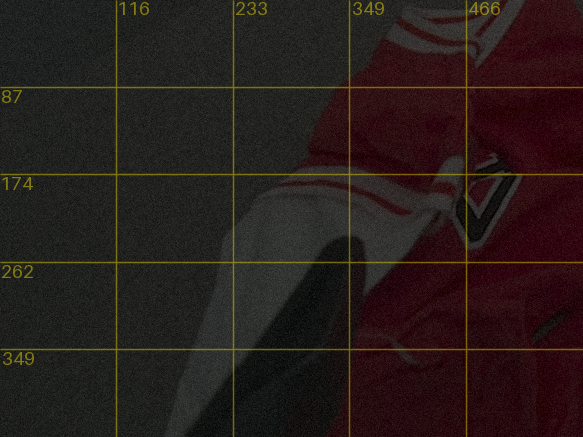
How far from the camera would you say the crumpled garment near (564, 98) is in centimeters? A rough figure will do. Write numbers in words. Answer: Twenty-four centimetres.
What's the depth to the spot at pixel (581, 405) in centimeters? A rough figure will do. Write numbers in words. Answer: Eighteen centimetres.
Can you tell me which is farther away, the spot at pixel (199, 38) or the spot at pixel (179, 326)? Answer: The spot at pixel (199, 38).
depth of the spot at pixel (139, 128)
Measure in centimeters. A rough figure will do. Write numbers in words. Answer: Thirty-three centimetres.
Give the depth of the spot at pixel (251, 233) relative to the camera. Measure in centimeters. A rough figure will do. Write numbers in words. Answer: Twenty-four centimetres.
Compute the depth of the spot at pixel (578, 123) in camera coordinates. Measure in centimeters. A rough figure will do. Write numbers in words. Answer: Twenty-four centimetres.
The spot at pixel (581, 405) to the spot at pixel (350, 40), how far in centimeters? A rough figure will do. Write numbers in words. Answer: Twenty-two centimetres.
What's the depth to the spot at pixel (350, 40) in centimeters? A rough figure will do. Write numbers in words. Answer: Thirty-two centimetres.
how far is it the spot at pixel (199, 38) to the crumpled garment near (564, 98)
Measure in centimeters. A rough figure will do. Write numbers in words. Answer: Twenty-one centimetres.
